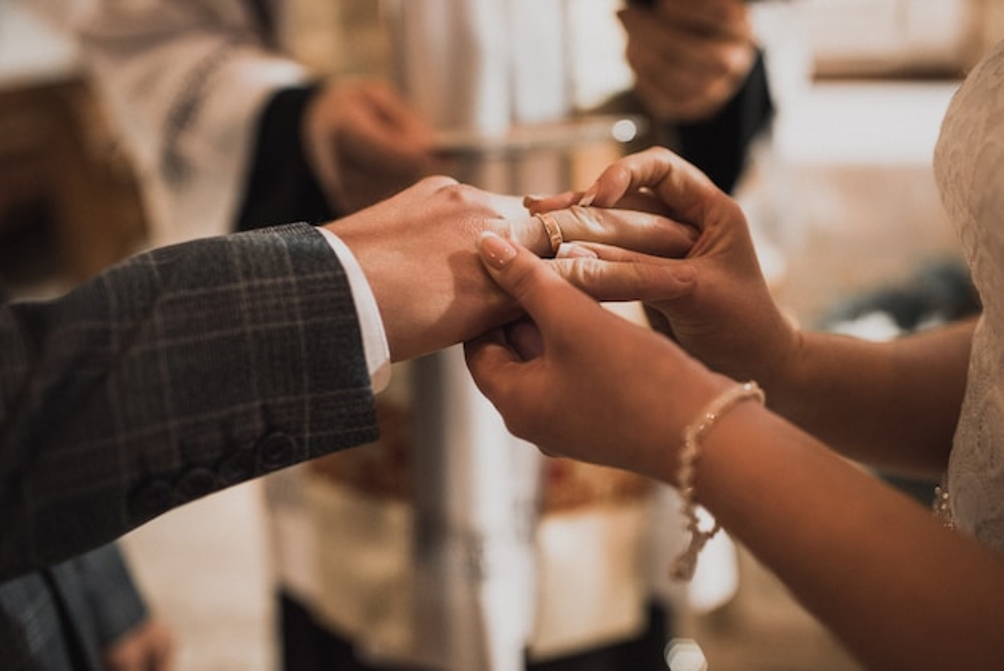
<question>Give the depth of the white shirt cuff at x=364, y=313 relative to the camera.</question>
<answer>679 millimeters.</answer>
